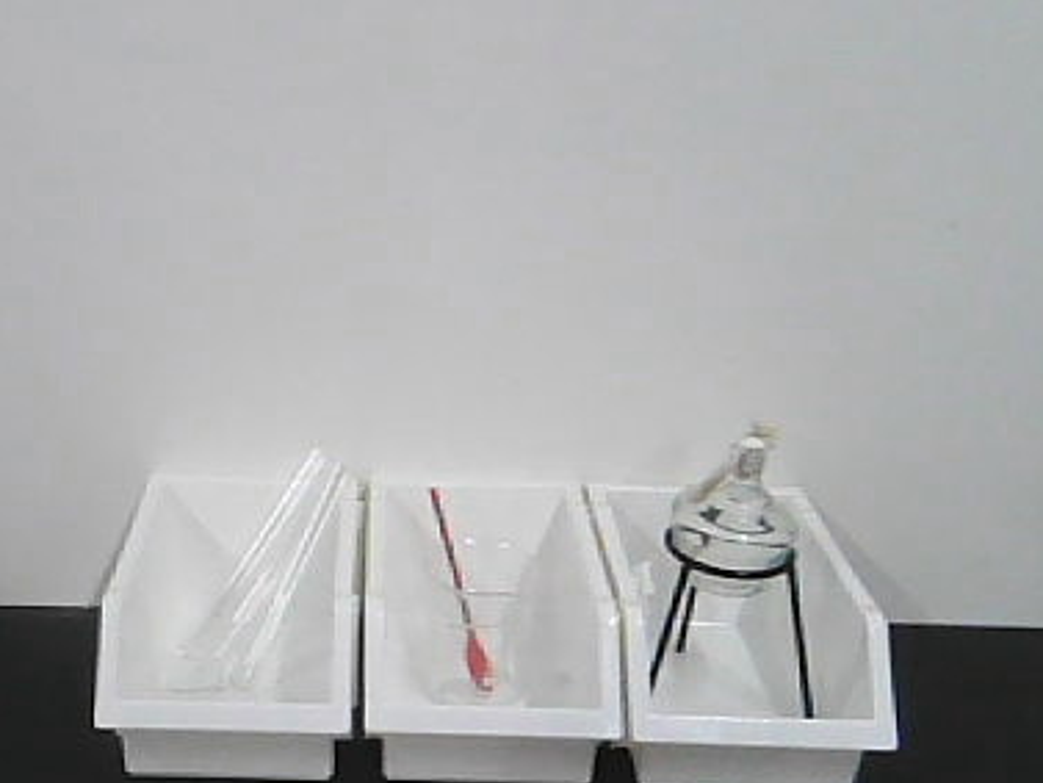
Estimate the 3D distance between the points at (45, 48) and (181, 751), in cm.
45.9
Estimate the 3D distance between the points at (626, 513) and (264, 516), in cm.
26.2
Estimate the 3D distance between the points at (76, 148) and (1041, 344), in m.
0.675
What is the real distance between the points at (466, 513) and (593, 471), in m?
0.097
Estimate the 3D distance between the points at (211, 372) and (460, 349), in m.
0.177
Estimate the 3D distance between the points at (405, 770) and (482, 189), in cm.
38.5
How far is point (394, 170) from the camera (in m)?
0.904
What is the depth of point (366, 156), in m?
0.903
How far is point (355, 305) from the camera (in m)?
0.948
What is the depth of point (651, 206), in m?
0.911
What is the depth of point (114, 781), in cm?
85.2
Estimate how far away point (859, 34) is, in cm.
86.7
